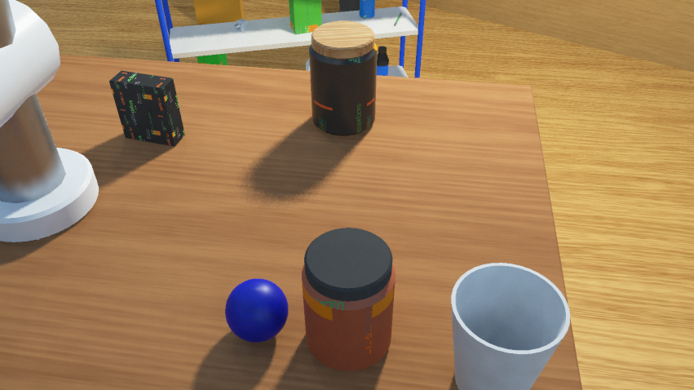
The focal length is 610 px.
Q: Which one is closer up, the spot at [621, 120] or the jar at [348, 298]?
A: The jar at [348, 298], by the look of it.
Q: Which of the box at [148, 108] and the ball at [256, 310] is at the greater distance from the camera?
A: The box sits farther back.
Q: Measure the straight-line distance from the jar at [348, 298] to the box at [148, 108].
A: I'd say 429 millimetres.
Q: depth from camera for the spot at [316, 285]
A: That's 482 millimetres.
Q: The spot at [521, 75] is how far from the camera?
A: The camera is 2796 millimetres from the spot at [521, 75].
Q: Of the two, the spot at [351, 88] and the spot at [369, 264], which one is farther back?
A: It's the spot at [351, 88].
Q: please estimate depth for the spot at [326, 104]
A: I'd say 784 millimetres.
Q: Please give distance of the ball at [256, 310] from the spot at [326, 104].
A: Roughly 338 millimetres in a straight line.
